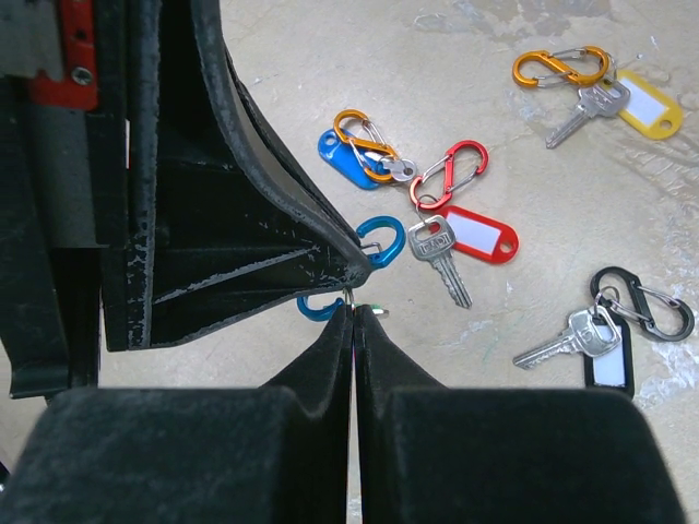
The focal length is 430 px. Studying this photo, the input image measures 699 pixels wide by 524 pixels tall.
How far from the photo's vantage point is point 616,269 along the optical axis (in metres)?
0.22

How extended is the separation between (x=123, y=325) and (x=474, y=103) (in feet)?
0.74

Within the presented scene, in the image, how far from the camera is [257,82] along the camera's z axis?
27.5 centimetres

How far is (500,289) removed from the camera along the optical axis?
0.23m

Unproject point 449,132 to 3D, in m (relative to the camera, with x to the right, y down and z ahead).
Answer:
(0.054, -0.079, 0.251)

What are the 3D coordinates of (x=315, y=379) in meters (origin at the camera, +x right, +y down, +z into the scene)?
(-0.008, 0.021, 0.082)

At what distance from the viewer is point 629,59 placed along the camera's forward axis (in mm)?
244

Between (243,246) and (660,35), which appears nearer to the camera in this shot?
(243,246)

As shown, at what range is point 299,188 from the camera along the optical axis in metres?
0.12

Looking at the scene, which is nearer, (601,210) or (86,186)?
(86,186)

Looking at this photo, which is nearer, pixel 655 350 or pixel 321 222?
pixel 321 222

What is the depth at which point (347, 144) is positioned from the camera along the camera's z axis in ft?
0.82

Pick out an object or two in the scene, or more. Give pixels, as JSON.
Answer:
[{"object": "blue clip", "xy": [383, 240]}]

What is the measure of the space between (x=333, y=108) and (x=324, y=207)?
0.15 m

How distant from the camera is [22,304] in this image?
0.07 meters

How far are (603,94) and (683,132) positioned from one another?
0.154 ft

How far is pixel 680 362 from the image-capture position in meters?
0.21

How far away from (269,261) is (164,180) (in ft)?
0.13
